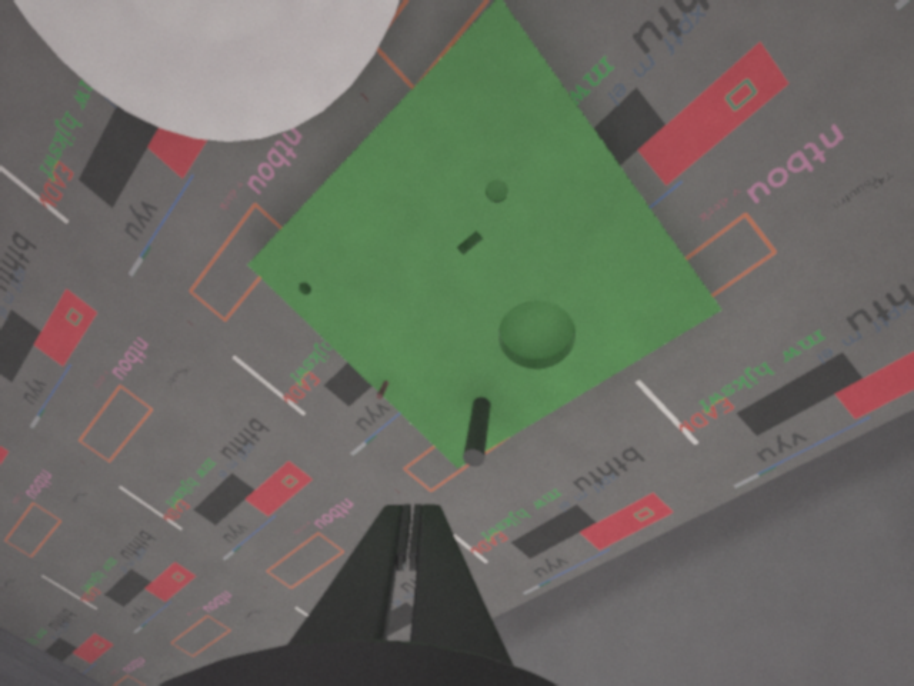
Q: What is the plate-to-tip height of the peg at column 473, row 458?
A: 5.6 centimeters.
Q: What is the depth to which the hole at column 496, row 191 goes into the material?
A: 0.5 centimeters.
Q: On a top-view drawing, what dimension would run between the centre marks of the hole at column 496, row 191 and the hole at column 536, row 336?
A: 9.3 centimeters.
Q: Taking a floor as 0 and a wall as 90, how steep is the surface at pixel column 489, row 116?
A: 0 degrees.
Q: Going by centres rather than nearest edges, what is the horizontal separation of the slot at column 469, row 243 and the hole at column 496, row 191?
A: 3.4 centimeters.
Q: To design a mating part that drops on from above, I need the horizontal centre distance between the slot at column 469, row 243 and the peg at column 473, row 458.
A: 11.5 centimeters.
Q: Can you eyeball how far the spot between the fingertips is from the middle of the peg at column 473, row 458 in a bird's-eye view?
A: 9.4 centimeters.
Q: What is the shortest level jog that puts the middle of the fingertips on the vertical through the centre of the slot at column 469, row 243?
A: 2.1 centimeters.
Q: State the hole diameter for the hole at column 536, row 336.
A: 4.9 centimeters.
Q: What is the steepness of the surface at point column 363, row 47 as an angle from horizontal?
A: 10 degrees.
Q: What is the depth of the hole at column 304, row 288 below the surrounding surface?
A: 1.0 centimeters.
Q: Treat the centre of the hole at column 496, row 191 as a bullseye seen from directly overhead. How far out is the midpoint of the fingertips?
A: 5.1 centimeters.
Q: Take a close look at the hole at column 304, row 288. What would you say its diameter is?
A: 0.9 centimeters.
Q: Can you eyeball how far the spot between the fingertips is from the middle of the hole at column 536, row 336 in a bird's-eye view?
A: 5.4 centimeters.
